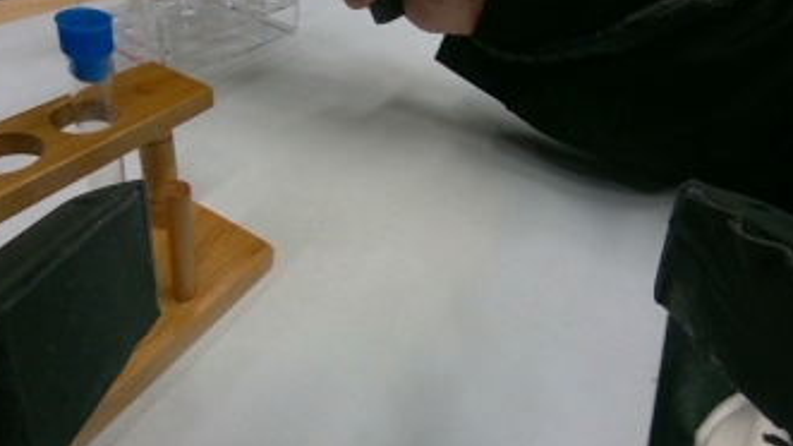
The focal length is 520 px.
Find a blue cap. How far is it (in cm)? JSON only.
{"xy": [82, 22], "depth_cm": 16.1}
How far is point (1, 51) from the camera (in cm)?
37.7
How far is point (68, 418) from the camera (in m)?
0.068
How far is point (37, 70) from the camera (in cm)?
36.4
